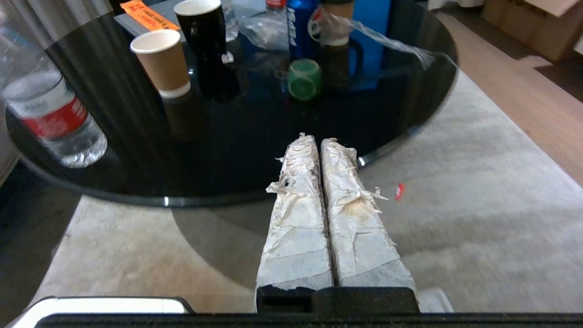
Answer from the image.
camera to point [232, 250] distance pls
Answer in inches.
31.4 inches from the camera.
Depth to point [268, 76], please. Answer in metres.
Its depth is about 0.561 metres.
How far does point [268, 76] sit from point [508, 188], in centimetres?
roughly 80.1 centimetres
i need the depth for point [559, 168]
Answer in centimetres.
It's about 91.2 centimetres away.
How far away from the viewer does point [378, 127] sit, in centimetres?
I'd say 44.6 centimetres.
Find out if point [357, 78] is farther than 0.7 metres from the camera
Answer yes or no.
no
